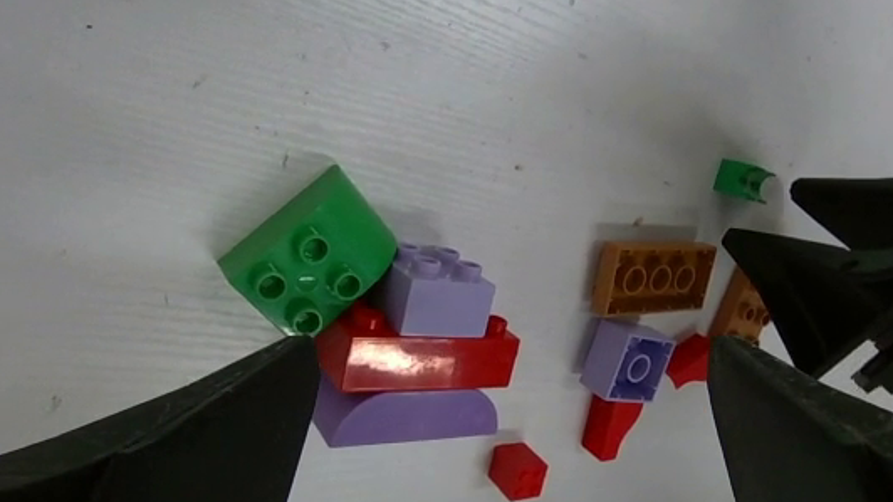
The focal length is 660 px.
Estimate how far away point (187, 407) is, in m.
0.100
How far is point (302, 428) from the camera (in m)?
0.143
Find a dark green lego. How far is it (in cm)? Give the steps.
Location: (739, 180)
Opposite edges: (717, 173), (761, 185)
Apparent size = √((761 - 717)² + (185 - 173)²) = 46 px
Physical size ≈ 2.1 cm
Distance from the camera = focal length × physical size / apparent size = 660 × 2.1 / 46 = 30.1 cm
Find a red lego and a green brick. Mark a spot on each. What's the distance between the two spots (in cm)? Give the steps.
Red lego: at (516, 470), depth ≈ 27.7 cm
Green brick: at (324, 247), depth ≈ 19.3 cm
Offset across the image ≈ 10.5 cm
Depth offset = 27.7 - 19.3 = 8.4 cm
Total distance = √(offset across the image² + depth offset²) = √(10.5² + 8.4²) = 13.4 cm
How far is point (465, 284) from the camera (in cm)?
21.3
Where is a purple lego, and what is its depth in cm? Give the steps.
Location: (626, 360)
Opposite edges: (612, 400), (639, 326)
Apparent size = √((639 - 612)² + (400 - 326)²) = 79 px
Physical size ≈ 3.5 cm
Distance from the camera = focal length × physical size / apparent size = 660 × 3.5 / 79 = 29.2 cm
